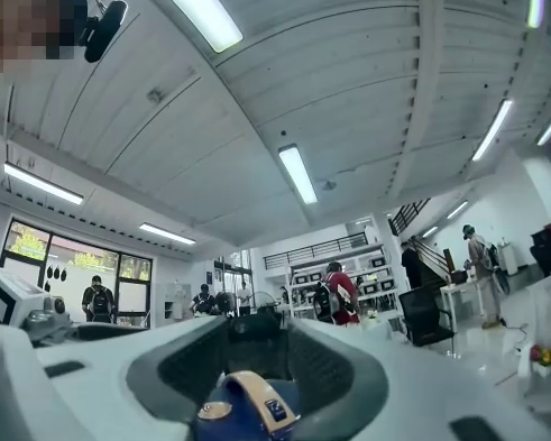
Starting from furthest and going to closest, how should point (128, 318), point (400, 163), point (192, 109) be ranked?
point (128, 318), point (400, 163), point (192, 109)

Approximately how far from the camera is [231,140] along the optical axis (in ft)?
5.84

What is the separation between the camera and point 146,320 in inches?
124.15

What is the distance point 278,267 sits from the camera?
19.689 feet

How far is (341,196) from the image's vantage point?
325.3 centimetres

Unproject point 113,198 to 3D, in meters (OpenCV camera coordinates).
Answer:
(-2.455, -0.409, 1.945)

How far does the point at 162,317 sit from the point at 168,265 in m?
1.44

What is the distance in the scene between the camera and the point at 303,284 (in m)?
3.10

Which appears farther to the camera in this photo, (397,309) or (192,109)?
(397,309)

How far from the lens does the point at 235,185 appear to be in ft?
8.09

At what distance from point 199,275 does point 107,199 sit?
145.88 inches

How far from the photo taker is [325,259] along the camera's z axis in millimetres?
3304

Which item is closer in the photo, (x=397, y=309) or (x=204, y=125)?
(x=204, y=125)

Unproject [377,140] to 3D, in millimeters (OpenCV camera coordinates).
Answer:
(1384, -1084, 2066)

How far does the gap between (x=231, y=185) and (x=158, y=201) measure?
1.24 metres

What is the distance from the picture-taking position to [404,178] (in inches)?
102.92

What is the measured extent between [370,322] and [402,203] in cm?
261.2
